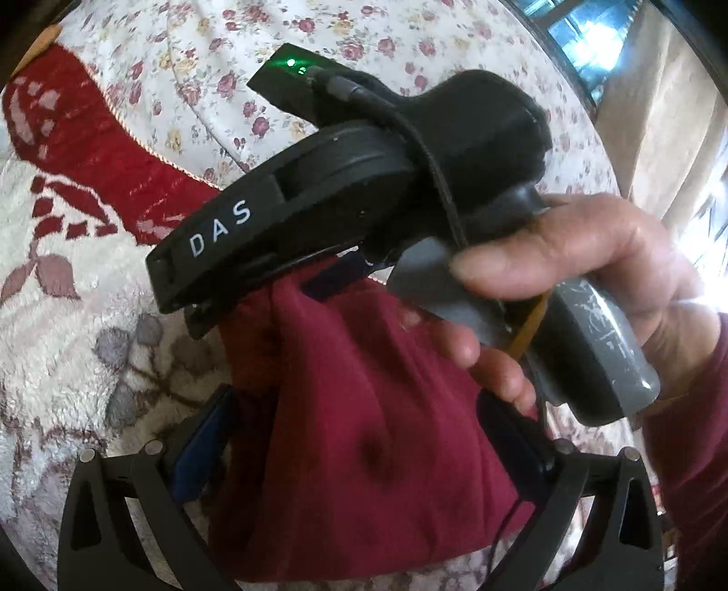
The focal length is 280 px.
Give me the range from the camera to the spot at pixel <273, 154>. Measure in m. 0.255
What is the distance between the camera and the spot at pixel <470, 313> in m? 0.092
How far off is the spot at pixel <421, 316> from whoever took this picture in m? 0.103
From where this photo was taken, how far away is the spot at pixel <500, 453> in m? 0.083
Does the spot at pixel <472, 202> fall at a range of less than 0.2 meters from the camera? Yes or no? Yes.
